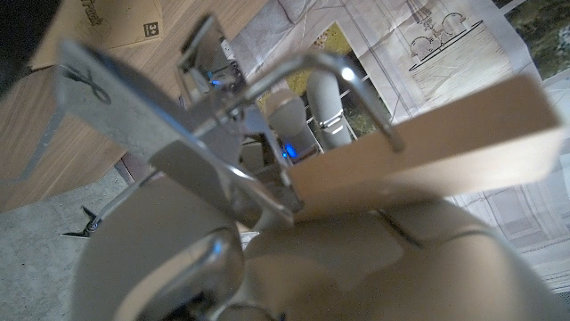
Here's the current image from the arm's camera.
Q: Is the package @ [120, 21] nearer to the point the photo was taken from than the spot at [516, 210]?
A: yes
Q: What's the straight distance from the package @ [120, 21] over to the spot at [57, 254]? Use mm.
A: 806
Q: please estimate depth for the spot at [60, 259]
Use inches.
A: 25.4
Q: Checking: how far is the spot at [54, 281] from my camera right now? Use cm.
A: 61.8
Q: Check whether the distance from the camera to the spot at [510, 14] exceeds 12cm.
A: yes
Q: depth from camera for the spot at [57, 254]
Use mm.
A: 644
